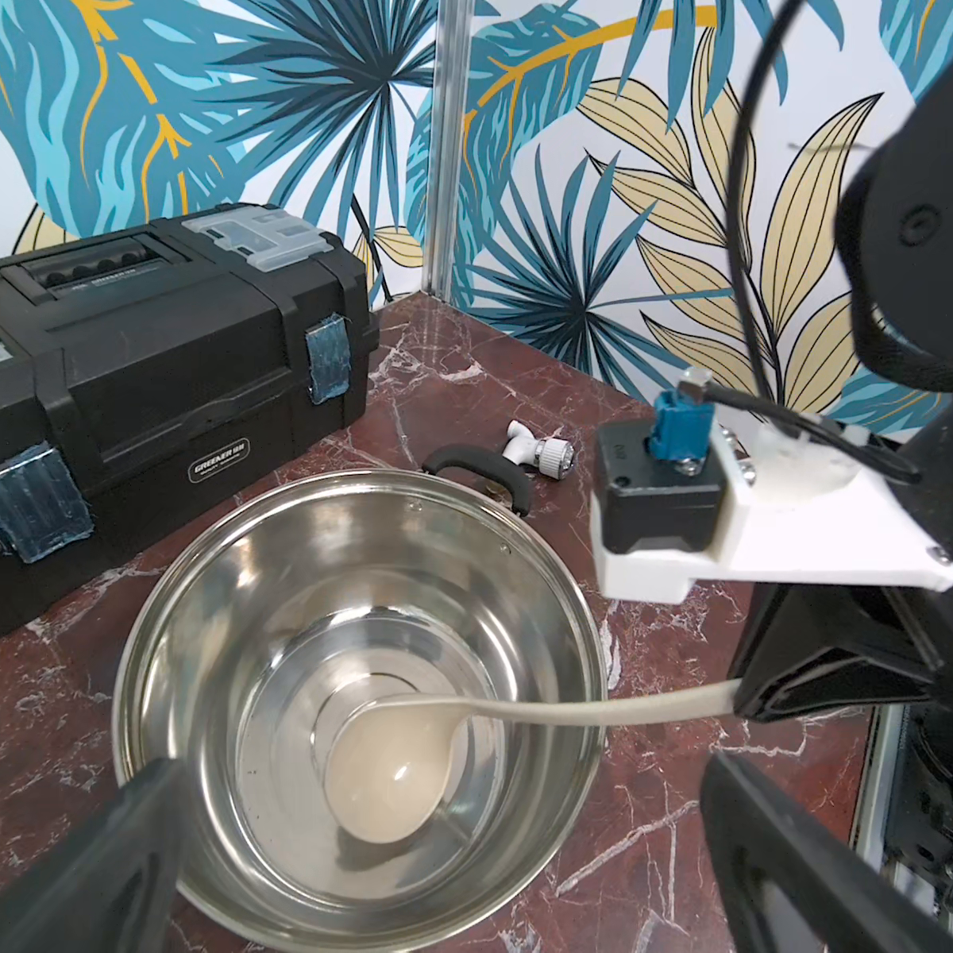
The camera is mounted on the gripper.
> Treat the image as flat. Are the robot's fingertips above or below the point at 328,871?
Above.
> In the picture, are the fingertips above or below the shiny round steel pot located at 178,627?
Below.
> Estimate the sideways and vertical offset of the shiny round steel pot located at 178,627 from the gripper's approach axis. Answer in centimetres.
15.6 cm to the left, then 12.8 cm down.
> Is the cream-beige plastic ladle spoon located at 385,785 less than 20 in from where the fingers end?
Yes.
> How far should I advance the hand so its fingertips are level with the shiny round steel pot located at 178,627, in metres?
0.178 m.
